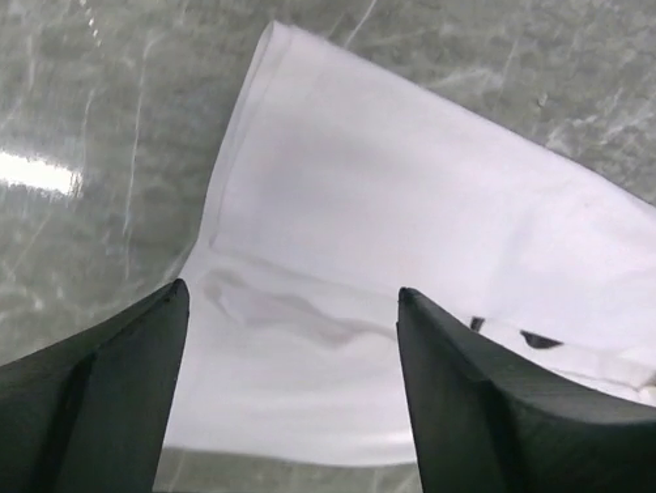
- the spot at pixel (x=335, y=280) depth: 12.2 inches
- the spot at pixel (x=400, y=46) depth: 10.6 inches
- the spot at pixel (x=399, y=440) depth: 14.7 inches
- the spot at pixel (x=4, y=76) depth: 8.5 inches
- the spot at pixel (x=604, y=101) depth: 12.9 inches
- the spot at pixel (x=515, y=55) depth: 11.6 inches
